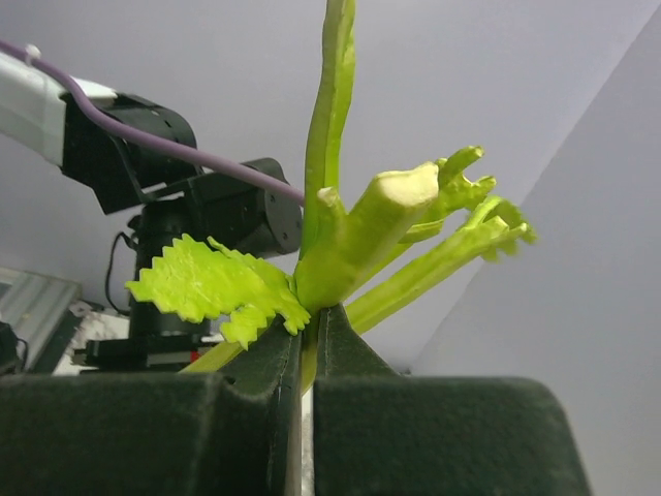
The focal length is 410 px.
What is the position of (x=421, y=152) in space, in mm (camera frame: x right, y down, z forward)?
(158, -174, 721)

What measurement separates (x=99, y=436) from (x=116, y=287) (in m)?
0.833

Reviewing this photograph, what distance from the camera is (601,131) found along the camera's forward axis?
2.274ft

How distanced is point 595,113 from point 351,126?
0.440 meters

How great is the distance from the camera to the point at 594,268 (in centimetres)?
63.7

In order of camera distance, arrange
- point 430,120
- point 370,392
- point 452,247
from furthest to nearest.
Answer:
point 430,120 > point 452,247 > point 370,392

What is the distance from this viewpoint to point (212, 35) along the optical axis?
1.885 feet

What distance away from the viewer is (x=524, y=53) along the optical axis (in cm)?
65.9

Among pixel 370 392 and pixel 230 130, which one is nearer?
pixel 370 392

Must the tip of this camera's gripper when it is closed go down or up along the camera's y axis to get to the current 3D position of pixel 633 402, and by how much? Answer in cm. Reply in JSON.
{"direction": "down", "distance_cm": 18.4}

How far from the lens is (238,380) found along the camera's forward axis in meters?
0.075

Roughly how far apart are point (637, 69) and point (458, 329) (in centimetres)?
57.4

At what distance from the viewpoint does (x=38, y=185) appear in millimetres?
646

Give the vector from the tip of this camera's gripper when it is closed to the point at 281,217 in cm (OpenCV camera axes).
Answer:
(-2.9, -4.2, 12.9)

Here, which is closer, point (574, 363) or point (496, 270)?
point (574, 363)

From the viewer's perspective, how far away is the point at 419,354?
3.257ft

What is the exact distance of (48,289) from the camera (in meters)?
0.712

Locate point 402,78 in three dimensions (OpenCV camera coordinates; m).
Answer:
(0.111, -0.277, 0.649)

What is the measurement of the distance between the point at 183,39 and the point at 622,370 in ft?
2.534

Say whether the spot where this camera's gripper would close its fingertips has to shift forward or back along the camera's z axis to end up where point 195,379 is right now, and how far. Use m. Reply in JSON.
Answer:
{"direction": "back", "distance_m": 0.115}

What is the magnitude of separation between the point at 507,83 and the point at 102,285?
81.4cm

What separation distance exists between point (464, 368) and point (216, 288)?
82.8cm

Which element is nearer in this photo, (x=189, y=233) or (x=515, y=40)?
(x=189, y=233)

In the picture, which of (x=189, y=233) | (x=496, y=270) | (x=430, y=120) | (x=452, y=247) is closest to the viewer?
(x=452, y=247)

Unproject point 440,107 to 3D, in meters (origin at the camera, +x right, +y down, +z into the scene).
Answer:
(0.182, -0.241, 0.685)

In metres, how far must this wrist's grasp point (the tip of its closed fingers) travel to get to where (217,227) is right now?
0.148

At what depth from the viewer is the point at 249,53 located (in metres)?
0.594
